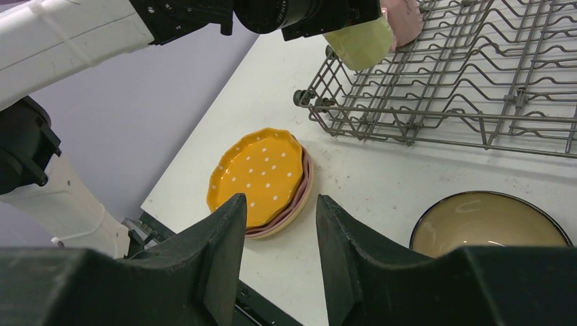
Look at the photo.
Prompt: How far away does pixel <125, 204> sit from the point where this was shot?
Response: 76.4 centimeters, roughly.

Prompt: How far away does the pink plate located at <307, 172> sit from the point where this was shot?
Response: 46.8 centimeters, roughly.

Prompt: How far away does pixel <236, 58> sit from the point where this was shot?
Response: 93.1 centimeters, roughly.

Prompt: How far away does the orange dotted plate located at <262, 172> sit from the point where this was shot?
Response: 51.6 centimeters, roughly.

